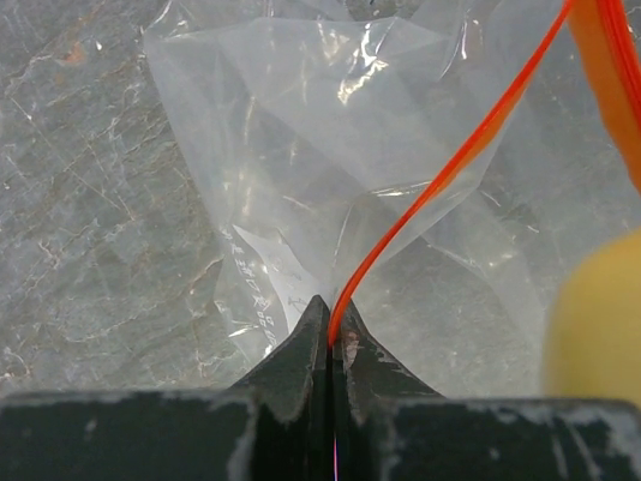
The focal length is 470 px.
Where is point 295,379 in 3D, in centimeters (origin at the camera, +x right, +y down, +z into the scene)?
(-0.4, 2.5, 8.3)

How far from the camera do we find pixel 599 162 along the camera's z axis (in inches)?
10.59

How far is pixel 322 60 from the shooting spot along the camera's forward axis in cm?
29.8

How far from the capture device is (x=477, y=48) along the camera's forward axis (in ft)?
0.923

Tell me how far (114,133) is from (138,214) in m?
0.057

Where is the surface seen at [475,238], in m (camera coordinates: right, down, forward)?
(0.096, -0.002, 0.286)

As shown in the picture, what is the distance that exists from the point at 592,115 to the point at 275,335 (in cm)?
23.9

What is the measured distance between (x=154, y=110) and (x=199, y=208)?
72 millimetres

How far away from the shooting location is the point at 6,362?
1.169 feet

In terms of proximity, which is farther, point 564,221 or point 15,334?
point 15,334

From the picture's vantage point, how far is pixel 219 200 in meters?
0.315

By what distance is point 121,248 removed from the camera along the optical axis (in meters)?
0.331

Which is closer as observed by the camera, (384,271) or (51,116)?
(384,271)

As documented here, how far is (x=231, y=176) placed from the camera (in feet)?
1.024

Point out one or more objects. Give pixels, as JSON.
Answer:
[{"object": "orange zipper", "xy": [475, 149]}]

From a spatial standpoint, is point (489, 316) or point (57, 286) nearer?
point (489, 316)

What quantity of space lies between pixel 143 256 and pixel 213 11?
0.556 feet

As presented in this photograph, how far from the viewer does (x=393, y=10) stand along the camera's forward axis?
0.285 metres
